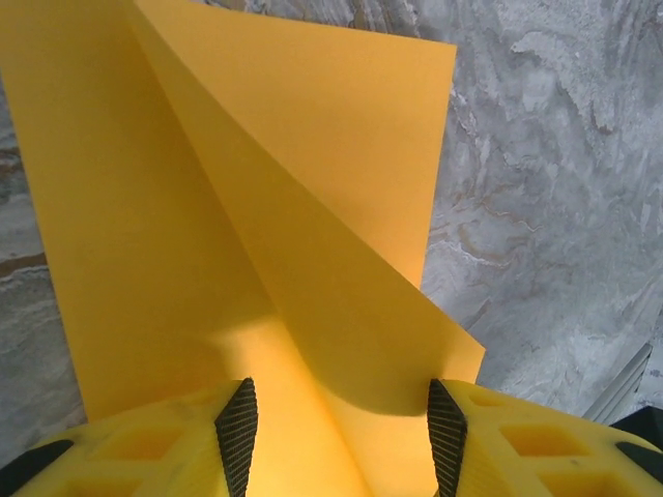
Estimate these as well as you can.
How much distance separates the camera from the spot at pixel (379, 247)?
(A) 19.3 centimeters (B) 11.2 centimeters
B

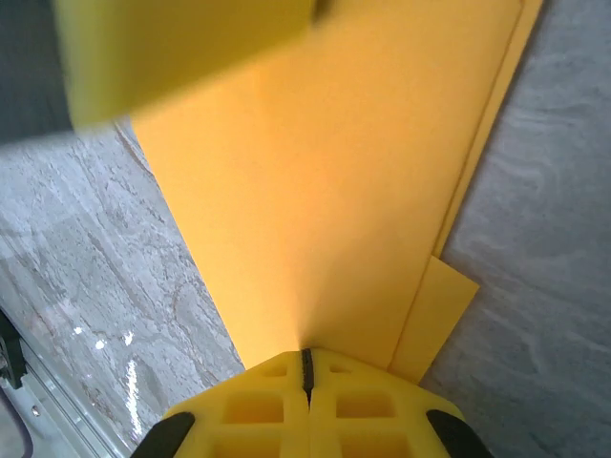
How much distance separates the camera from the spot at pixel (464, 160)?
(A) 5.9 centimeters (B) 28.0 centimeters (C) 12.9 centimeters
A

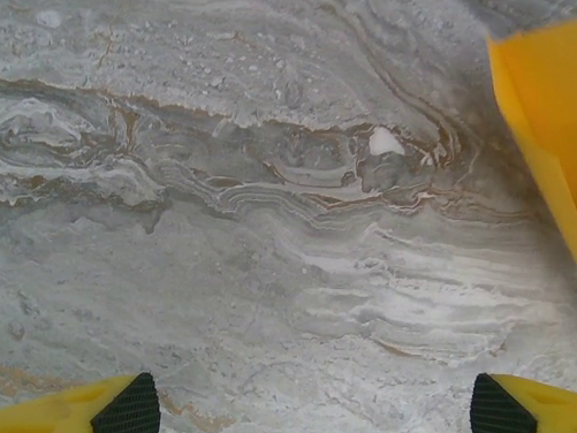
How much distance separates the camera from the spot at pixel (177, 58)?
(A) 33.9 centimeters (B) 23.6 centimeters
B

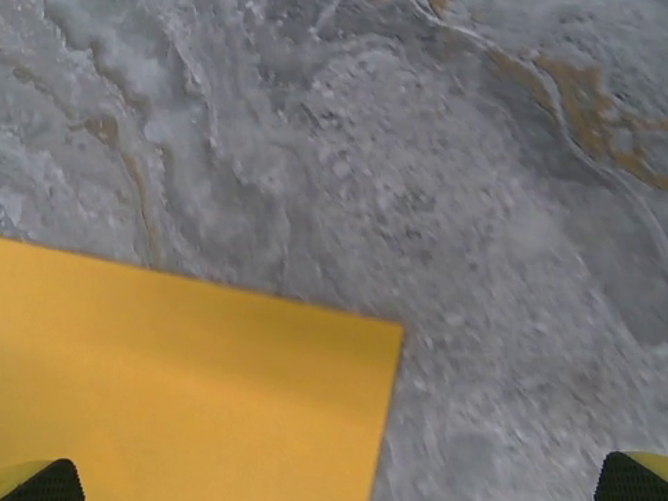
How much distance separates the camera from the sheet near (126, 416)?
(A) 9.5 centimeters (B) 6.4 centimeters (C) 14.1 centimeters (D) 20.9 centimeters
C

